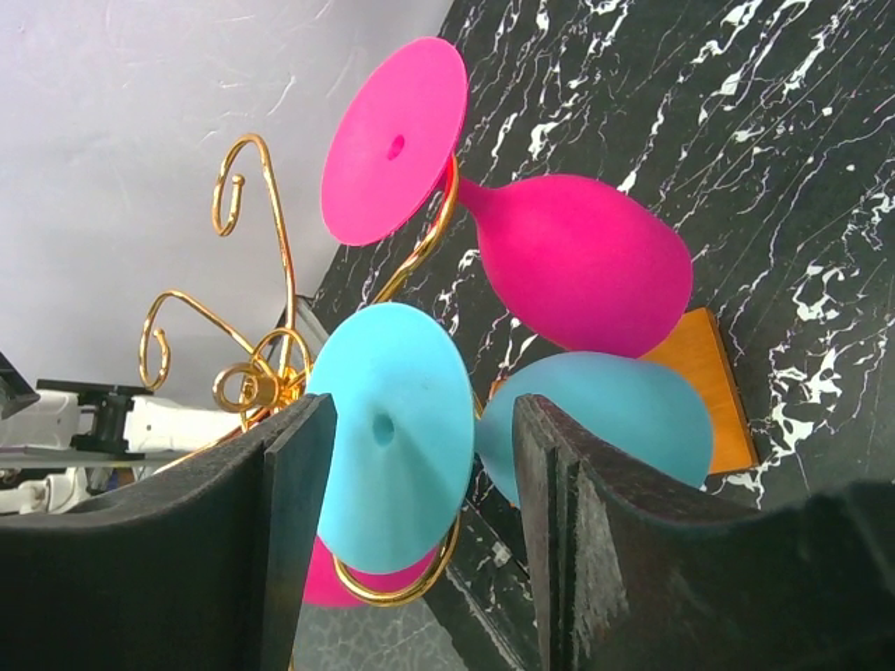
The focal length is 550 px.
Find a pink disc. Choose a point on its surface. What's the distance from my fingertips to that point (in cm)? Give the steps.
Where the fingertips would meet: at (418, 402), depth ≈ 14.9 cm
Pink disc: at (396, 139), depth ≈ 19.3 cm
Ahead = object depth - fingertip depth = 19.3 - 14.9 = 4.4 cm
Right of the fingertips ≈ -1.0 cm
Down from the fingertips ≈ -8.8 cm
Total distance = √(ahead² + right² + down²) = √(4.4² + (-1.0)² + (-8.8)²) = 9.9 cm
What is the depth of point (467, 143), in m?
0.651
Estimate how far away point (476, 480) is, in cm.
56.2
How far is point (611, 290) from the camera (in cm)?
23.7
